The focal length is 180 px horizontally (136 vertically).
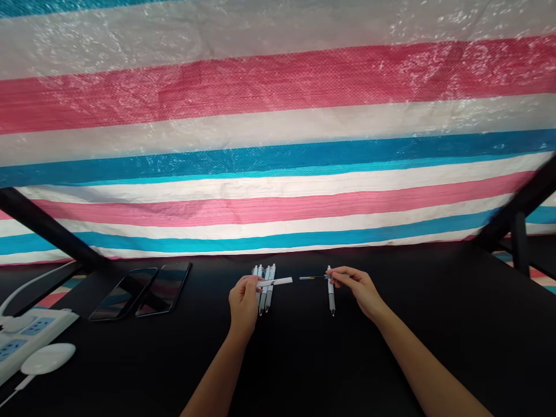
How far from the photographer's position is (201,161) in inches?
12.03

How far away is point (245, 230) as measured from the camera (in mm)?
411

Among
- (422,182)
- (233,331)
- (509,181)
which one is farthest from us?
(509,181)

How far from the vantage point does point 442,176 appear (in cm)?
32.6

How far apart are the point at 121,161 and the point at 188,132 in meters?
0.143

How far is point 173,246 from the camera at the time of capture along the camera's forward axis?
48.6 cm

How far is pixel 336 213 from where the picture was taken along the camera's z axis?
0.379 metres

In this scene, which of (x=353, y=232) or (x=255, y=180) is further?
(x=353, y=232)

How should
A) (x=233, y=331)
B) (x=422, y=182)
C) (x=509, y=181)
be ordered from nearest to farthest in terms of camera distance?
(x=233, y=331) < (x=422, y=182) < (x=509, y=181)

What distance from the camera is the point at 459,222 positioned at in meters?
0.454

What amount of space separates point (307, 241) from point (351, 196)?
0.193m

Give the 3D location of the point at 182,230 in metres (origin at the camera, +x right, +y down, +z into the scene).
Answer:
(-0.209, 0.065, 0.417)

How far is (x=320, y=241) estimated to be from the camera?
458mm

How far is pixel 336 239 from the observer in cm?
44.9

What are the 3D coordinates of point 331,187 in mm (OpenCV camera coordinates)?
(100, -51, 335)

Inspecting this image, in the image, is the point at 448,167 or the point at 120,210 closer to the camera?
the point at 448,167

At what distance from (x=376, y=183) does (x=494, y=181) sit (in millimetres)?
285

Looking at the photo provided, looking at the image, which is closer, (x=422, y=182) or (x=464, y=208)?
(x=422, y=182)

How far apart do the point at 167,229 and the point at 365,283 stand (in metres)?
0.433

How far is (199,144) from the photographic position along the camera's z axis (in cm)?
28.9

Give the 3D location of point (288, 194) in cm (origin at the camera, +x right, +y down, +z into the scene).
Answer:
(2.1, -3.6, 34.9)

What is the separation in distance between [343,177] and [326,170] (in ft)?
0.125

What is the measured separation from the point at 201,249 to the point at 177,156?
1.032 ft
